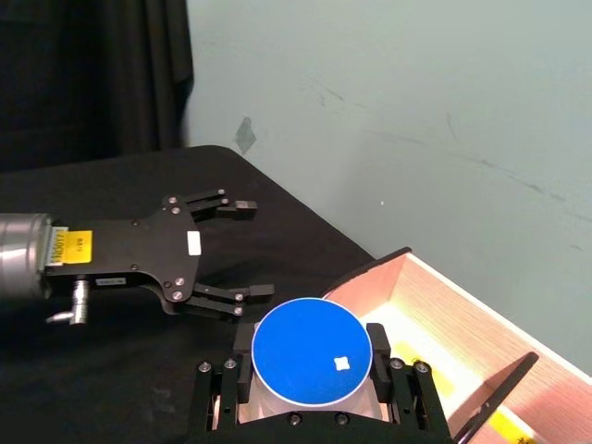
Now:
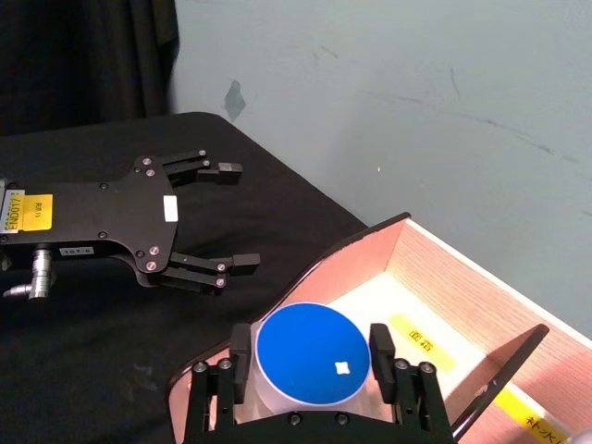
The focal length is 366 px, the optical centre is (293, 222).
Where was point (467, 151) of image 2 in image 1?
[464, 188]
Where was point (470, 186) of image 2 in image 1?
[468, 220]
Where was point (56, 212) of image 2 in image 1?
[95, 246]
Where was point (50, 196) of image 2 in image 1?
[90, 232]
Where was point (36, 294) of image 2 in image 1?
[77, 320]
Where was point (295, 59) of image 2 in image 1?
[304, 100]
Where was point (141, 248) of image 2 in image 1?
[169, 279]
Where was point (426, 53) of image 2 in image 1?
[425, 99]
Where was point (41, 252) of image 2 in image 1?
[80, 282]
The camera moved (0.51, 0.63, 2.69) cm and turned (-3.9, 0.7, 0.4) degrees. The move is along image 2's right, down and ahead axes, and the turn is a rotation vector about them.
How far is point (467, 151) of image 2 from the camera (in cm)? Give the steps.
In image 1: (464, 188)
Lens distortion: small
Without the rotation = (464, 188) rotated by (3.9, -0.7, -0.4) degrees = (460, 162)
Disparity in y = 162 - 151 = 11 px
Pixels from centre = 162 - 222 = -60 px
Depth = (focal length * move down - pixels from centre * move ahead) / disparity = (366 * 0.63 - (-60) * 2.69) / 11 = (230.58 - (-161.4)) / 11 = 391.98 / 11 = 35.6 cm
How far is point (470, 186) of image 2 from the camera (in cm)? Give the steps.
In image 1: (468, 220)
Lens distortion: small
Without the rotation = (468, 220) rotated by (3.9, -0.7, -0.4) degrees = (463, 194)
Disparity in y = 194 - 186 = 8 px, too small to triangulate
Estimated depth ≈ 36.7 cm
